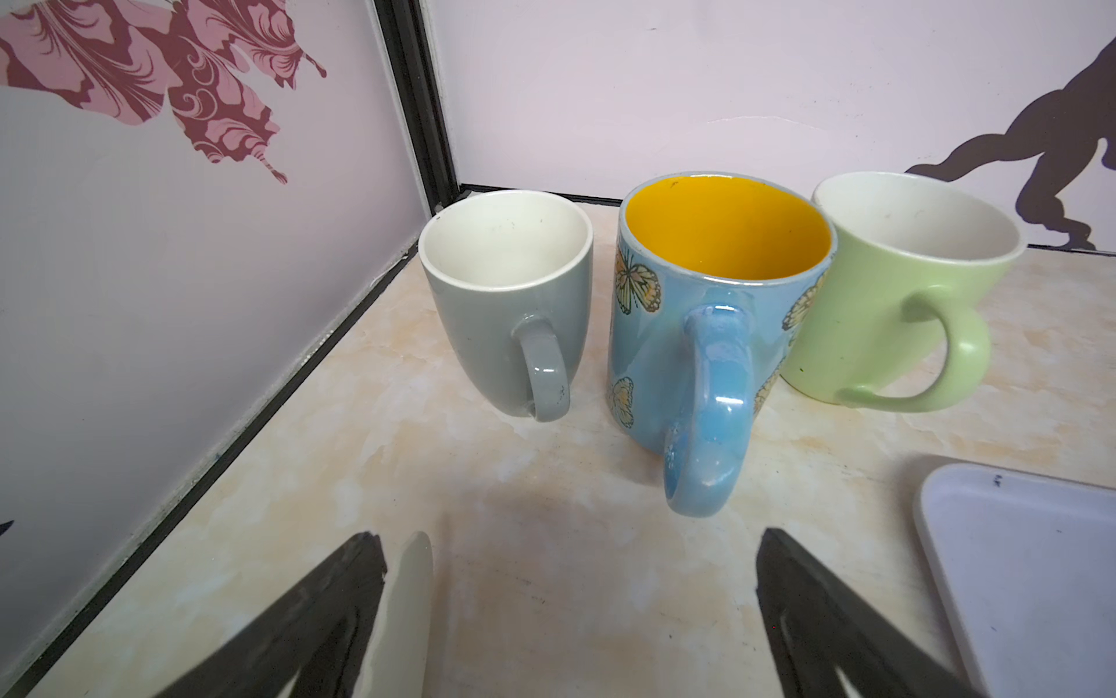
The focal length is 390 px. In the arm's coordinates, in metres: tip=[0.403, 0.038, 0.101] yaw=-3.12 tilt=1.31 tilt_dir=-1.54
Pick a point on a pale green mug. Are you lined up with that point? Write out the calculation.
Pale green mug: pixel (868, 326)
Where the gripper would land if lowered vertically: (568, 648)
Error right in the picture ≈ 0.141 m
Error up in the picture ≈ 0.100 m
Picture right, in the arm's axes = (cos(yaw), sin(yaw)) = (cos(-3.12), sin(-3.12)) = (-1.000, -0.022)
Picture up, in the arm's axes = (-sin(yaw), cos(yaw)) = (0.022, -1.000)
Move = error right × picture right + error up × picture up = 0.141 × (-1.000, -0.022) + 0.100 × (0.022, -1.000) = (-0.139, -0.103) m
New position = tip + move = (0.403, 0.038) + (-0.139, -0.103) = (0.264, -0.065) m
Length of the move = √((-0.139)² + (-0.103)²) = 0.173 m
Lined up (within 0.02 m)? 0.173 ≥ 0.02, so no
